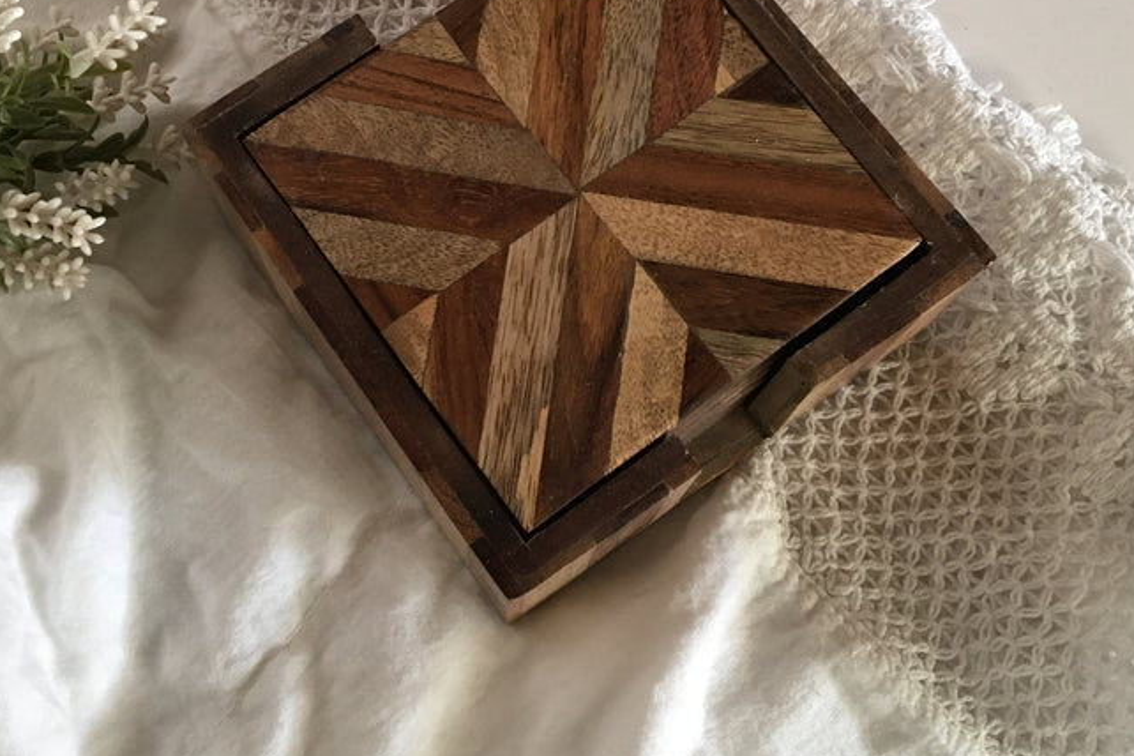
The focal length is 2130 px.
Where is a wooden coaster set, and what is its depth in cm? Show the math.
Location: (583, 226)
Edges: (244, 226), (965, 226)
Span in pixels = 965 - 244 = 721 px
True span ~ 15.2 cm
Distance from the camera = focal length * true span / span in pixels = 2130 * 15.2 / 721 = 44.9 cm
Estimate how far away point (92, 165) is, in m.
0.487
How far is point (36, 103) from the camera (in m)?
0.471
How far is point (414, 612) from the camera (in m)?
0.468
